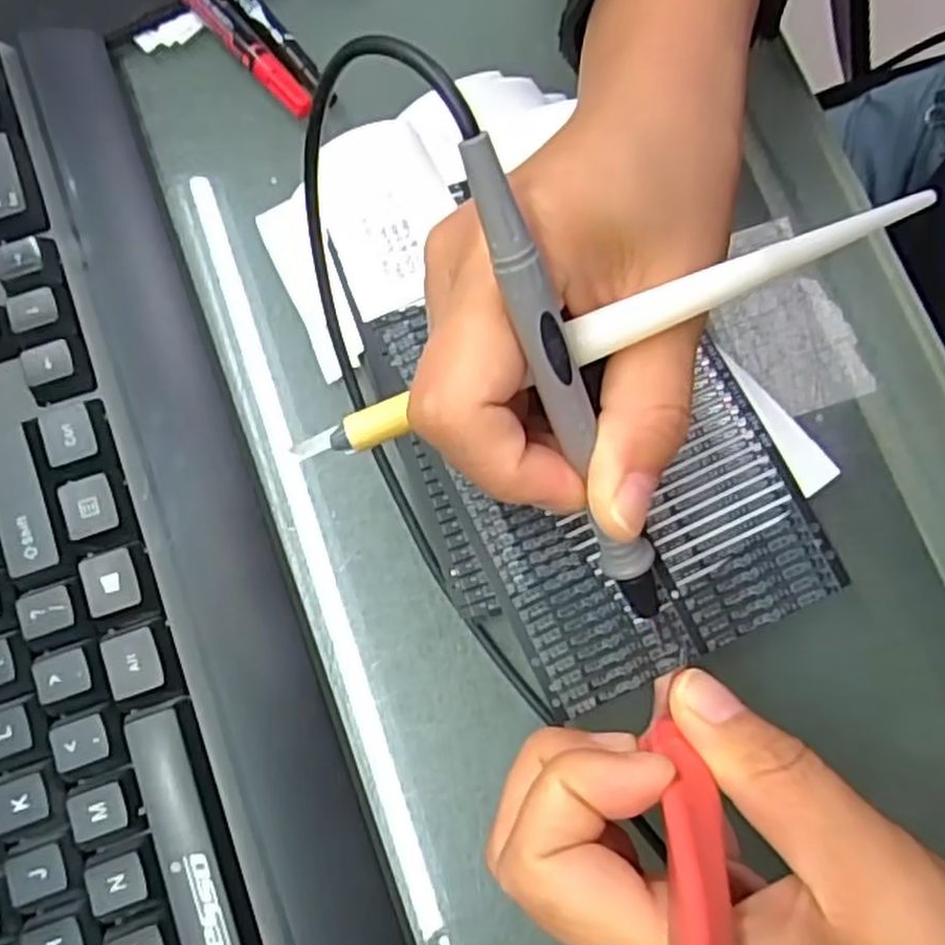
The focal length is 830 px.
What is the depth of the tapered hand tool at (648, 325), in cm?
18.7
